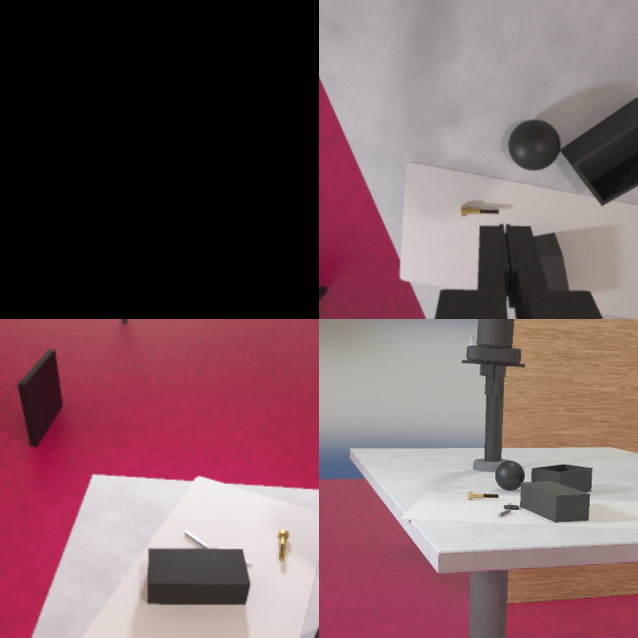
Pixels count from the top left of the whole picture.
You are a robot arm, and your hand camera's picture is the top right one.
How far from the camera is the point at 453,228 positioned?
327 millimetres

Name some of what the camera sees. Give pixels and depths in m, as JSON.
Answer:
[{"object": "ball", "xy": [534, 144], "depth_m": 0.212}, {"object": "bolt", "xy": [477, 211], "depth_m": 0.299}, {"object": "tray", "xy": [627, 152], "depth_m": 0.262}]

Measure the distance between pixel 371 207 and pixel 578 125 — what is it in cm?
114.1

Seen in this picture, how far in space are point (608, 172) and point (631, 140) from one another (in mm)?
47

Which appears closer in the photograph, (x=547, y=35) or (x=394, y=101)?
(x=547, y=35)

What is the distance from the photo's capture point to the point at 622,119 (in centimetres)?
22.6

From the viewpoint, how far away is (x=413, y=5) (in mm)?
221

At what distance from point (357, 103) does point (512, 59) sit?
0.615 ft

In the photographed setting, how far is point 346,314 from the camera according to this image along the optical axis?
1.499 metres

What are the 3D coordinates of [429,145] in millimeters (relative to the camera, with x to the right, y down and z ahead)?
(-62, -17, 279)

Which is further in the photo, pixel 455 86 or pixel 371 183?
pixel 371 183

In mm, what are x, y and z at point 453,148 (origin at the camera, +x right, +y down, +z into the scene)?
(-32, -13, 278)

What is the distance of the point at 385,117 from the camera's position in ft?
0.879

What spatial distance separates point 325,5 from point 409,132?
14.9 centimetres

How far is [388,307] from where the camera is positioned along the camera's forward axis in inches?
56.96

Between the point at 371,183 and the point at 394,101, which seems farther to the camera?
the point at 371,183

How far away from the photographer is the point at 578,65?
0.231 meters

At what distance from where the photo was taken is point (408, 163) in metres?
0.290
